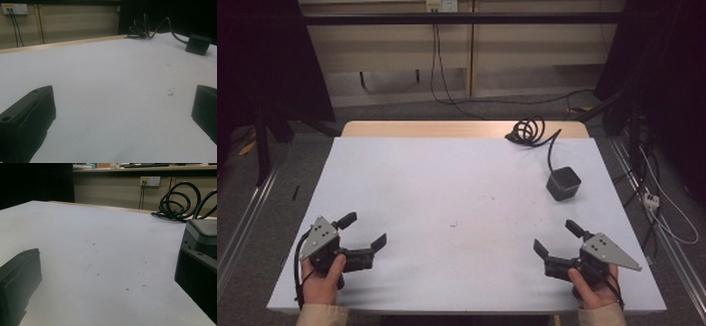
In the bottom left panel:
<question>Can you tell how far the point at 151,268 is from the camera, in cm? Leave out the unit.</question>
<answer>21.7</answer>
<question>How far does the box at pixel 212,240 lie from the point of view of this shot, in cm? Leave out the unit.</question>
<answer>18.3</answer>
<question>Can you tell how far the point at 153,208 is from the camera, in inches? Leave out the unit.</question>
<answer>57.5</answer>
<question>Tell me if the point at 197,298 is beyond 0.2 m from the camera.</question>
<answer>no</answer>
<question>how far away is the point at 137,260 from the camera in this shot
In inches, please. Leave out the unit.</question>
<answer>9.3</answer>
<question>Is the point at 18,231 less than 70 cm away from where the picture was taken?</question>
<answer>yes</answer>
